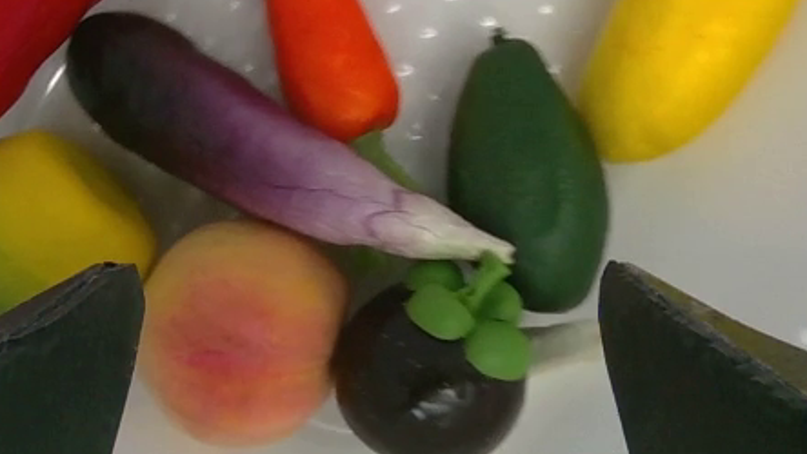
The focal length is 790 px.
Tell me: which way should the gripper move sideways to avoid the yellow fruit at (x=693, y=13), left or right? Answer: left
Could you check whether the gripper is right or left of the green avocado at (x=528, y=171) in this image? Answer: left
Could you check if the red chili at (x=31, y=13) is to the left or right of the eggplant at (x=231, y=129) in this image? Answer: left
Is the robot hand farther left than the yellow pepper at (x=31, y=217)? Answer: Nope
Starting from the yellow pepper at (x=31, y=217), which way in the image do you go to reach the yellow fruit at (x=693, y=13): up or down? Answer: up
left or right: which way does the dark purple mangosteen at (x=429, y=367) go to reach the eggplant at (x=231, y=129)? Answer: left
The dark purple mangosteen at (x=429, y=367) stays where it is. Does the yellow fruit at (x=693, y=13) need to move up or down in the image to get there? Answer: down
